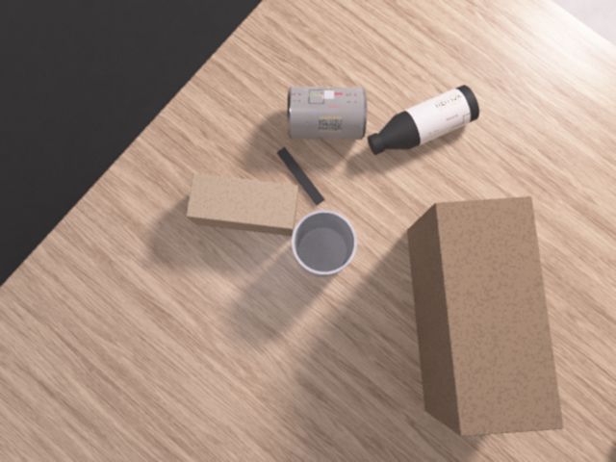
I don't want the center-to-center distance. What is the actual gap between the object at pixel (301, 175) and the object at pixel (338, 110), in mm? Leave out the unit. 17
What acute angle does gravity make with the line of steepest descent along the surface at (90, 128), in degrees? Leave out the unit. 0
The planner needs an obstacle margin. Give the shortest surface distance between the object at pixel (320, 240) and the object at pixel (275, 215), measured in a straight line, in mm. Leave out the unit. 6
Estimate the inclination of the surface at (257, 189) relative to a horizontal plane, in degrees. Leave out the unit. 0
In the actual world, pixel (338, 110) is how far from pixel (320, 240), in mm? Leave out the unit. 185
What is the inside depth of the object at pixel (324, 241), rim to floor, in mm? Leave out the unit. 91
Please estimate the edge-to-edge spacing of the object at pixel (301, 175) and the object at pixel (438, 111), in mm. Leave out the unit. 96
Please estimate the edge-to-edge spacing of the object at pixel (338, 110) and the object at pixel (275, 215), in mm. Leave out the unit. 75
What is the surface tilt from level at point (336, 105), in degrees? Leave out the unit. 4
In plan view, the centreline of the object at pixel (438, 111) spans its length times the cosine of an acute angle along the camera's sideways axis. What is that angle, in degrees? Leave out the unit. 25
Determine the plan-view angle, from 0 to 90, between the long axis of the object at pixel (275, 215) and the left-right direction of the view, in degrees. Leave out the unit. 7
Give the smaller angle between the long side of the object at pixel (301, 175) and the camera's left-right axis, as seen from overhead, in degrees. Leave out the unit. 53
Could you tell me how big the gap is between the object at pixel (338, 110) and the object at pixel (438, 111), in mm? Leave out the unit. 4
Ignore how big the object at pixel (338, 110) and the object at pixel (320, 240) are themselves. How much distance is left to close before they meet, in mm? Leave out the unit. 118
